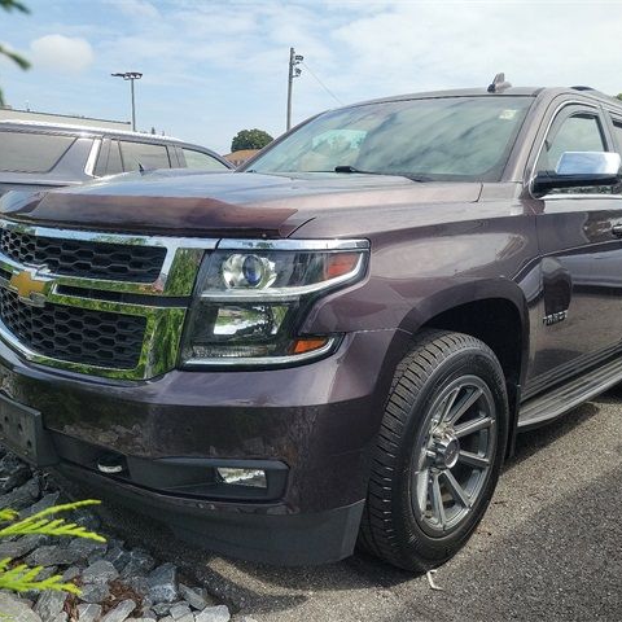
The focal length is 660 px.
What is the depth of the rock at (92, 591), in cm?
223.6
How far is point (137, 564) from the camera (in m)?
2.422
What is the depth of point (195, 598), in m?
2.266
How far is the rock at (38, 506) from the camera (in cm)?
280.3
